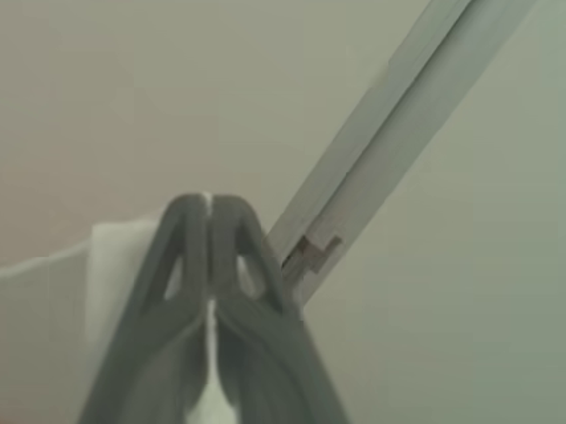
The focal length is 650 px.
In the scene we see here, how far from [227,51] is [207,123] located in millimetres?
49

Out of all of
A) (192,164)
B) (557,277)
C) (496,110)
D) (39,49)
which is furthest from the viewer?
(557,277)

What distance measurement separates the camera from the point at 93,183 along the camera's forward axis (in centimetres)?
40.7

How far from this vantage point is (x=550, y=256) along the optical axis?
58.9cm

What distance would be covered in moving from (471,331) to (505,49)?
248mm

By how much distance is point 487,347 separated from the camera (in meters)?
0.61

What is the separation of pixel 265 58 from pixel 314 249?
6.22 inches

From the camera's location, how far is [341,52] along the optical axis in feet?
1.42

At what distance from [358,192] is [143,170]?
166mm

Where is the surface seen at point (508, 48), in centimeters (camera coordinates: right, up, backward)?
(16.5, 12.1, -48.7)

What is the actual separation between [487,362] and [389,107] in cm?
28.0

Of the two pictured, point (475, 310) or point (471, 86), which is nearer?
point (471, 86)

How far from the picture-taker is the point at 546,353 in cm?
64.0

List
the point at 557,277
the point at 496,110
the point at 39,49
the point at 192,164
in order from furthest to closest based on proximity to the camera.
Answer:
1. the point at 557,277
2. the point at 496,110
3. the point at 192,164
4. the point at 39,49

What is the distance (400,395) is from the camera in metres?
0.60

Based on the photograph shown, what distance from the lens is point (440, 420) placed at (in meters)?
0.63

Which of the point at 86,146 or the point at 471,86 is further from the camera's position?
the point at 471,86

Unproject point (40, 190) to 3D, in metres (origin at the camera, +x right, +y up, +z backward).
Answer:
(-0.152, 0.013, -0.395)

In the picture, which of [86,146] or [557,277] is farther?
[557,277]

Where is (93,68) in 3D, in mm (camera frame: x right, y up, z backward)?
(-113, 86, -376)

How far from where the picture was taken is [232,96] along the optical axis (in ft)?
1.37

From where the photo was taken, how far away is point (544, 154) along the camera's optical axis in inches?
21.28

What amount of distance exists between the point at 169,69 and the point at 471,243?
296 mm
